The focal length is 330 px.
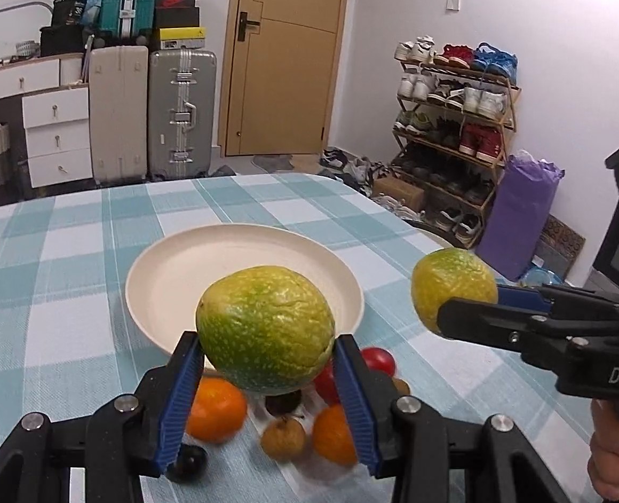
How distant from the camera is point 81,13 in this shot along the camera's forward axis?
0.963m

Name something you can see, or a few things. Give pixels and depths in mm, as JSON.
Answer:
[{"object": "cream plate", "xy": [169, 283], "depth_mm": 275}, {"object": "teal checked cloth", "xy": [36, 295], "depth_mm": 225}, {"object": "shoe rack", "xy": [452, 96], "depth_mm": 1401}, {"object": "large green-yellow citrus fruit", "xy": [266, 328], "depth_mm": 100}]

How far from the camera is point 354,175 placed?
82.23 inches

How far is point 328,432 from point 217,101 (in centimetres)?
225.7

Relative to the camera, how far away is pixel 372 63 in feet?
6.979

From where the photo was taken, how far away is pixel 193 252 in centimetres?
31.5

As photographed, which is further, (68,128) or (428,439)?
(68,128)

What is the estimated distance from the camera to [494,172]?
141.3 centimetres

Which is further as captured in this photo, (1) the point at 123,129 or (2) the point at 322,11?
(2) the point at 322,11

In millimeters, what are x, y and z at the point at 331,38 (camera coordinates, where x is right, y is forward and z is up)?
(222, 2195, 1673)

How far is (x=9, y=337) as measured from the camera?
0.176 m

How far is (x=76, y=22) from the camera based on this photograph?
3.162ft

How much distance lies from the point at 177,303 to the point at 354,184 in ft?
6.007

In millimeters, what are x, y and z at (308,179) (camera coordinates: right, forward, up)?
(0, 607, 134)

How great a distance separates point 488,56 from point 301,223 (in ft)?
4.985

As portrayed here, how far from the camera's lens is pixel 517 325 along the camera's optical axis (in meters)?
0.117

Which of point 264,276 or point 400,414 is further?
point 264,276

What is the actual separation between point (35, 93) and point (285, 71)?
5.593ft
